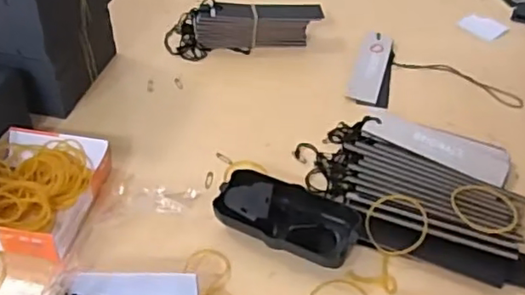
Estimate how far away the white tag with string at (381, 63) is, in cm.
62.9
